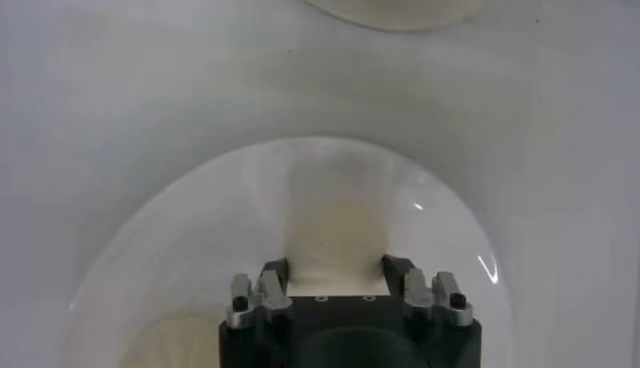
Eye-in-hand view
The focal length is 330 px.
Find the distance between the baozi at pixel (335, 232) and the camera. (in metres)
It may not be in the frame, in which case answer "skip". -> 0.254 m.
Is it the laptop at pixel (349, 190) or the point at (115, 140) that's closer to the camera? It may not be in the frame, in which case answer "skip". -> skip
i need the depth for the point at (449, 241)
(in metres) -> 0.247 m.
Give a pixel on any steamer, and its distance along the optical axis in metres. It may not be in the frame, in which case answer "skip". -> skip
